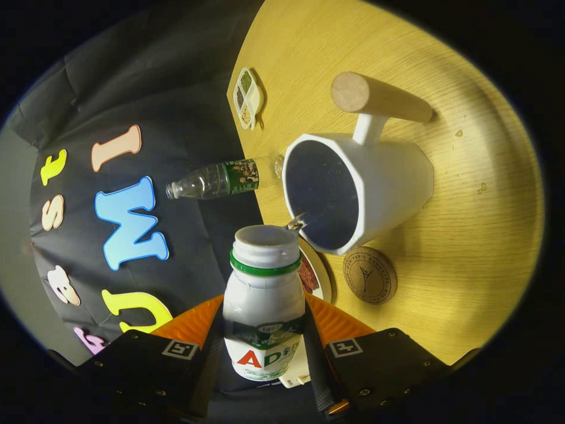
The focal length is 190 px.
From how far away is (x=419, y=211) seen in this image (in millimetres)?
151

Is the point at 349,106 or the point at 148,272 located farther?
the point at 148,272

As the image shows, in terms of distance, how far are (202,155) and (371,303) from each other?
29.35 inches

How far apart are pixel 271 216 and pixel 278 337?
441 mm

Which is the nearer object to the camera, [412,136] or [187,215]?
[412,136]

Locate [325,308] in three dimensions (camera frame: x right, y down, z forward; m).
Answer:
(0.031, 0.075, 0.113)

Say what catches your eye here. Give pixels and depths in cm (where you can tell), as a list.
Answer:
- small white bottle (263,306): 9.5 cm
- white faceted cup (384,182): 9.5 cm
- small white divided dish (247,98): 44.0 cm
- round brown cork coaster (369,275): 22.2 cm
- clear plastic water bottle (219,179)
- wooden table (472,235)

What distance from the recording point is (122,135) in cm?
58.2

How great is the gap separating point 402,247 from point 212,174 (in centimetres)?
30.9

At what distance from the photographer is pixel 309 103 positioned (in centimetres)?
25.6

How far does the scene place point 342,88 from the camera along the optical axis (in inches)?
2.68

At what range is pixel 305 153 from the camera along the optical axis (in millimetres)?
132

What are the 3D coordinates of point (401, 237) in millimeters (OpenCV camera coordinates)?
(127, 29, 176)

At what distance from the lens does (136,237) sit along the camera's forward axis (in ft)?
1.826

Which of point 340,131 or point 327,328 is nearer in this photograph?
point 327,328

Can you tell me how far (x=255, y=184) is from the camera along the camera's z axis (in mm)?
354

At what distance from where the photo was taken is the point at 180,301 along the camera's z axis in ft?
1.812

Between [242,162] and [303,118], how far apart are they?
147 millimetres
